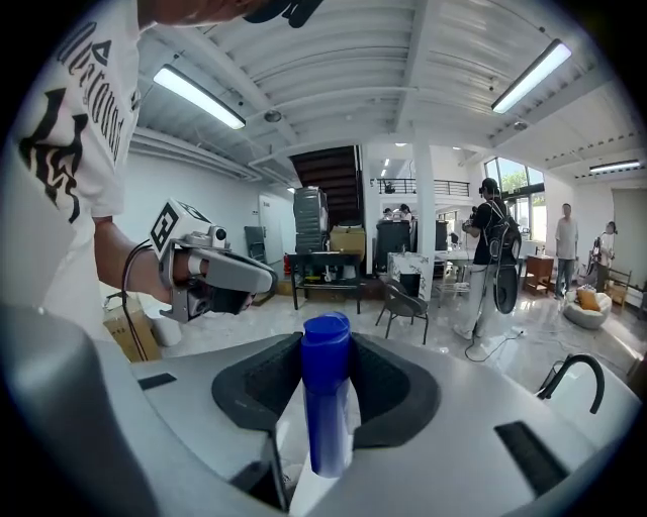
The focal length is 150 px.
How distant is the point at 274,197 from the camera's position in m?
4.519

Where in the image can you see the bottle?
[326,404]

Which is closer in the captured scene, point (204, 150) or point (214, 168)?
point (204, 150)

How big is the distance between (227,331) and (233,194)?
9.237 feet

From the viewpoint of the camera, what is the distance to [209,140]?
1.885 meters

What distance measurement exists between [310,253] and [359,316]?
43.99 inches

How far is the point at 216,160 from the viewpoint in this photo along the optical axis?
204.5 cm

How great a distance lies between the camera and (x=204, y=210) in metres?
2.324

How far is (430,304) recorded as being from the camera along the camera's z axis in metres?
2.113

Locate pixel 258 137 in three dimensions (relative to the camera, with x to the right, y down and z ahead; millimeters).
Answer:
(-1184, -2138, 2183)

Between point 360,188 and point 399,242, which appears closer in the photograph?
point 399,242

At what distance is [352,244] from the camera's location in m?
2.460

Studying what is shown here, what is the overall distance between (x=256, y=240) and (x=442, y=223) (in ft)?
12.907

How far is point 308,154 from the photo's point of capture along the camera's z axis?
2658 mm

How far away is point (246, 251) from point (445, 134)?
181.76 inches

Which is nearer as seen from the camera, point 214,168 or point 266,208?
point 214,168

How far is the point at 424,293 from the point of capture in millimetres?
1826

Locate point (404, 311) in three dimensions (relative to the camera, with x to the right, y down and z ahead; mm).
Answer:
(788, 533, 1359)
